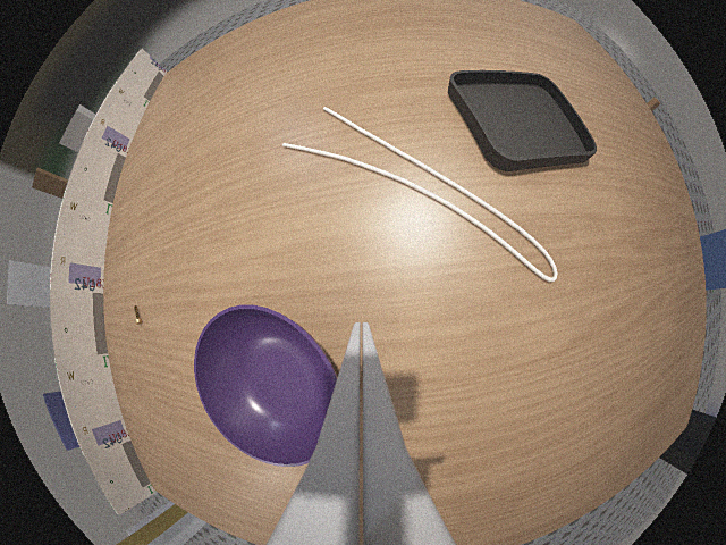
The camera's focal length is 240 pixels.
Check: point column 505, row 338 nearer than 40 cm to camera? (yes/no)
yes
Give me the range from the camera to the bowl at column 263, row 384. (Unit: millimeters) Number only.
205
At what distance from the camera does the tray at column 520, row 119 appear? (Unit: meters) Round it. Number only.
0.19
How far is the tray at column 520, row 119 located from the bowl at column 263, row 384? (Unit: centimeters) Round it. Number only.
40
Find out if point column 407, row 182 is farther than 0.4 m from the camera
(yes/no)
no
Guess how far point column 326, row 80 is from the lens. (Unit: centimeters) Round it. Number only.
24
